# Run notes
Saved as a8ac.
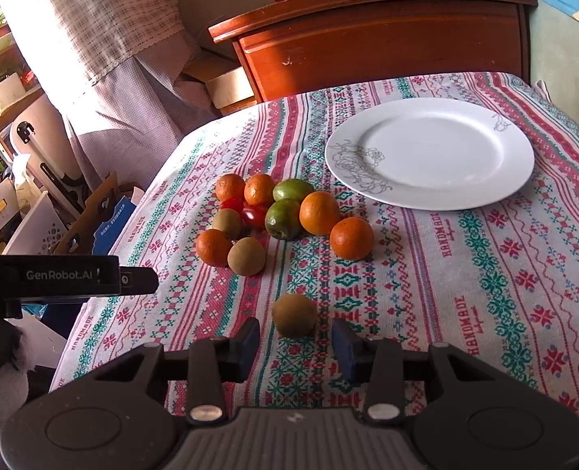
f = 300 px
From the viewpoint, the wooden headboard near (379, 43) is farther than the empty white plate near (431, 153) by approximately 10.1 cm.
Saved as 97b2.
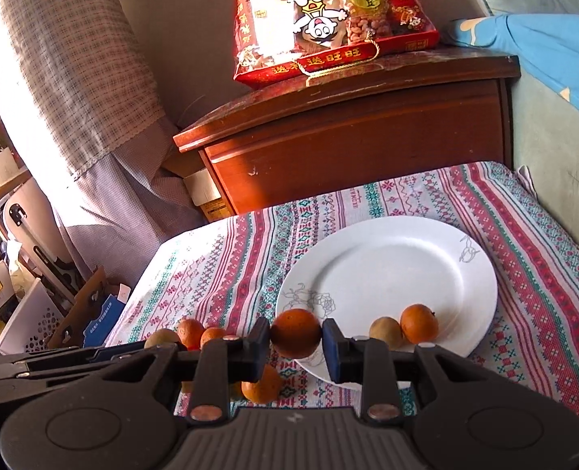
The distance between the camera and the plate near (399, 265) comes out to 28.3 cm.
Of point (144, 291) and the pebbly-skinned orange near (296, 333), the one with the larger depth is point (144, 291).
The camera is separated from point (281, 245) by 38.6 cm.
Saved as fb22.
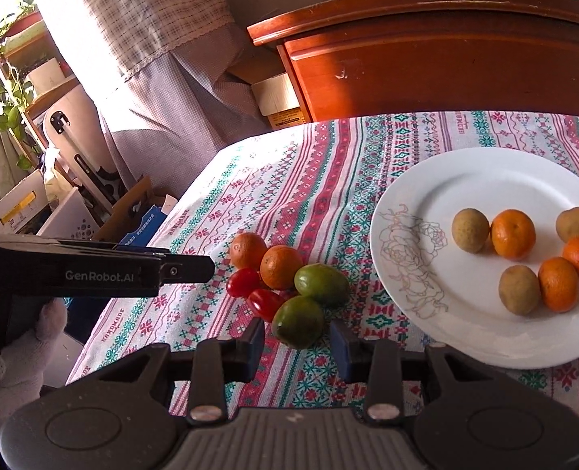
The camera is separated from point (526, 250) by 14.4 cm.
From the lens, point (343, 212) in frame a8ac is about 23.8 cm away.
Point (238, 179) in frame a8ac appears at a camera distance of 28.8 cm.
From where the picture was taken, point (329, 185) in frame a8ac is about 27.2 cm away.
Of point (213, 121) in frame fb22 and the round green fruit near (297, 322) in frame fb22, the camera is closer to the round green fruit near (297, 322) in frame fb22.
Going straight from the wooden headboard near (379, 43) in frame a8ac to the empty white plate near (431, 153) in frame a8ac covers 22.3 cm.
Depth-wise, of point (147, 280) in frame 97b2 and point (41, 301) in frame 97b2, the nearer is point (147, 280) in frame 97b2.
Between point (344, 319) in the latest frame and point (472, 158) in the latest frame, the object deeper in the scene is point (472, 158) in the latest frame.
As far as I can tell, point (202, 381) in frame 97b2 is 6.7 cm from the camera.
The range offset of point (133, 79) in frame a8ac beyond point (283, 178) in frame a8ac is 19.3 cm.
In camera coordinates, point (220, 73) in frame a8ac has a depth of 67.4 cm.
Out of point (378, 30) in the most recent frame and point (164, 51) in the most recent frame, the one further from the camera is point (164, 51) in the most recent frame.
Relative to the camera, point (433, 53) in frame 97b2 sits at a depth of 36.1 cm.
